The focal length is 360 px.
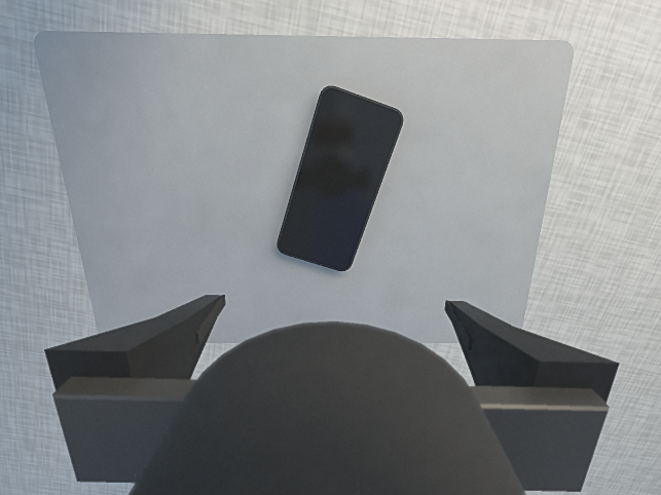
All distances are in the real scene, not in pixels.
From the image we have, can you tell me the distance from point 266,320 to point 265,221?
0.097 m

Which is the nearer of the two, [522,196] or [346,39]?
[346,39]

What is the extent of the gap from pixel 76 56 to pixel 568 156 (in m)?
0.395

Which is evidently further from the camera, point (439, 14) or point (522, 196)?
point (522, 196)

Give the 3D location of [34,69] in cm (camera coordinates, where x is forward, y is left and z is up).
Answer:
(28.1, 22.4, 13.5)

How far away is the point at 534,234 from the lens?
315 millimetres

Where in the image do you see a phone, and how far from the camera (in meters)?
(338, 178), 0.294 meters

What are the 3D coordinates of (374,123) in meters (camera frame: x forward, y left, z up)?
(0.281, -0.035, 0.096)

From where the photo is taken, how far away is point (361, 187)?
296mm

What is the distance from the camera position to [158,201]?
309 millimetres

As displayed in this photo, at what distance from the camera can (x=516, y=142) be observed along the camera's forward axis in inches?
11.51

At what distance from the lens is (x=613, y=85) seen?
28.0 centimetres

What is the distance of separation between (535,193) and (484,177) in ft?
0.156

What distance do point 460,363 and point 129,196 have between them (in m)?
0.342

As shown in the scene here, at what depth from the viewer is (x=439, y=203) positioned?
308 mm

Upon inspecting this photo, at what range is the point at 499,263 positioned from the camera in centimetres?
32.3

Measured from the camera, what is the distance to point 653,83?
279 mm

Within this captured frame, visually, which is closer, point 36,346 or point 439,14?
point 439,14
